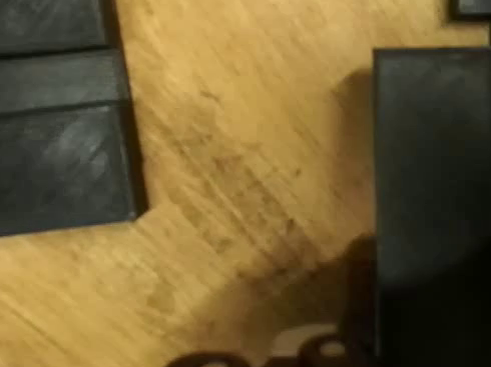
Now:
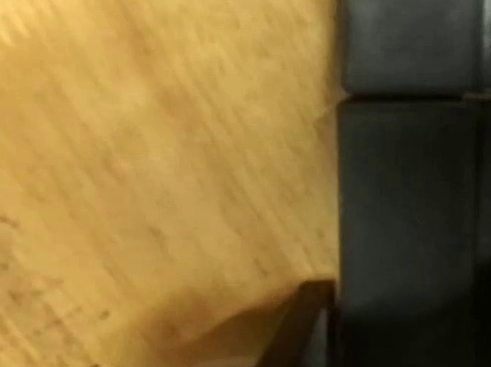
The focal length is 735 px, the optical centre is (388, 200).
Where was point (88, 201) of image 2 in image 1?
[278, 72]
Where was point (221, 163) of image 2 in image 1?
[389, 29]
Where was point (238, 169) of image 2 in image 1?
[404, 33]
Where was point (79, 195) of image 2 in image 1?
[271, 67]
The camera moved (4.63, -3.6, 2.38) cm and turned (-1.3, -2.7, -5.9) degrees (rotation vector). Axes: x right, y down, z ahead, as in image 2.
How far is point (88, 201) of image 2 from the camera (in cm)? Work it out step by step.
In image 1: (278, 72)
Lens distortion: small
With the camera's turn undone = (278, 72) rotated by (1.3, 2.7, 5.9) degrees = (327, 47)
Shift in x = 327 - 88 = 239 px
Pixels from centre = 327 - 388 = -61 px
Depth = (focal length * move right - pixels from centre * move ahead) / shift = (735 * 4.63 - (-61) * 2.38) / 239 = (3403.05 - (-145.18)) / 239 = 3548.23 / 239 = 14.8 cm
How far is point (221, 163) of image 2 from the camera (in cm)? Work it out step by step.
In image 1: (389, 29)
Lens distortion: small
With the camera's turn undone = (389, 29) rotated by (1.3, 2.7, 5.9) degrees = (442, 14)
Shift in x = 442 - 221 = 221 px
Pixels from centre = 442 - 388 = 54 px
Depth = (focal length * move right - pixels from centre * move ahead) / shift = (735 * 4.63 - 54 * 2.38) / 221 = (3403.05 - 128.52) / 221 = 3274.53 / 221 = 14.8 cm
